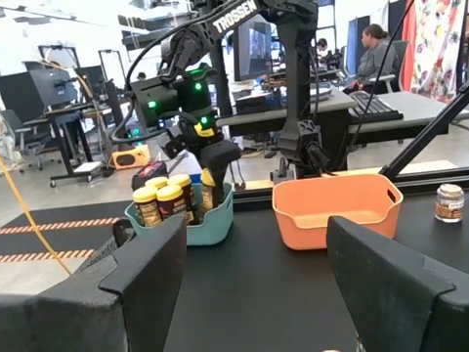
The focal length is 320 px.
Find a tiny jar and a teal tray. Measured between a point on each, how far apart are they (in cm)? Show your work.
Tiny jar: pixel (450, 194), depth ≈ 54.4 cm
Teal tray: pixel (207, 234), depth ≈ 59.6 cm
Gap across the image ≈ 43.2 cm
Depth gap = 59.6 - 54.4 = 5.2 cm
Straight-line distance = sqrt(gap across the image^2 + depth gap^2) = sqrt(43.2^2 + 5.2^2) = 43.5 cm
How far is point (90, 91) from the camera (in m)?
3.924
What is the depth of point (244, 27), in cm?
101.5
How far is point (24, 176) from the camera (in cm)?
491.1
